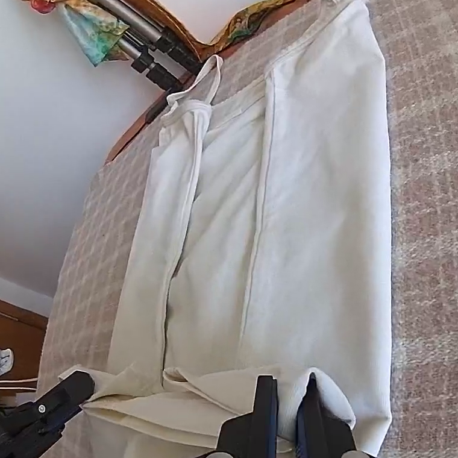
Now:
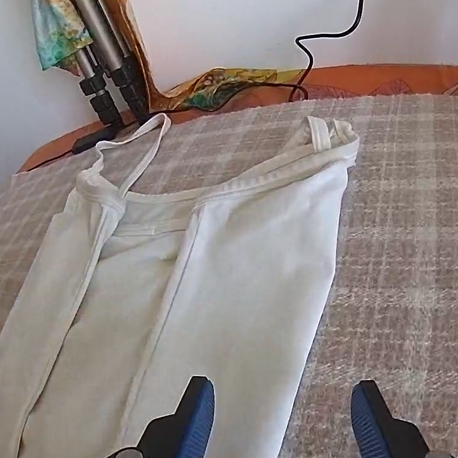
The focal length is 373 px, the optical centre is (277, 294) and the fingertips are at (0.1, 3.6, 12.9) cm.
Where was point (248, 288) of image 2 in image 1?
[327, 97]
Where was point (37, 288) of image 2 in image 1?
[154, 202]
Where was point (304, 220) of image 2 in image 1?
[348, 39]
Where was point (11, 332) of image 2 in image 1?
[141, 241]
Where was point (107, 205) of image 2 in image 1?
[197, 109]
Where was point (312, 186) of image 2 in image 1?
[343, 18]
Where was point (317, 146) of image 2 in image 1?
[337, 0]
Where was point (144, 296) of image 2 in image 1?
[248, 147]
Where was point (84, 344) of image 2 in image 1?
[209, 205]
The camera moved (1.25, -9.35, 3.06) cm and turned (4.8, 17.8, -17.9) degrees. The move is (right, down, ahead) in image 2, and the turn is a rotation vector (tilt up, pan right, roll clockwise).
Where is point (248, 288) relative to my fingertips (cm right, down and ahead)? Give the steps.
Match in image 1: (327, 97)
Lens distortion: too large to triangulate
Estimated depth ~ 18.0 cm
Right of the camera = (x - centre x) * depth / focal length = (248 - 277) * 18.0 / 373 = -1.4 cm
Down from the camera = (y - centre y) * depth / focal length = (288 - 294) * 18.0 / 373 = -0.3 cm
Offset = (right, down, depth) - fingertips = (-1.4, -0.3, 18.0) - (0.1, 3.6, 12.9) = (-1.5, -3.9, 5.1) cm
Is that point where the fingertips would close? no
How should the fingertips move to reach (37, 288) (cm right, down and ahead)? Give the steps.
Match in image 1: (154, 202)
Lens distortion: too large to triangulate
Estimated depth ~ 22.6 cm
Right of the camera ~ -17.2 cm
Down from the camera ~ -0.4 cm
Offset = (right, down, depth) - fingertips = (-17.2, -0.4, 22.6) - (0.1, 3.6, 12.9) = (-17.3, -4.0, 9.7) cm
Is that point where the fingertips would close? no
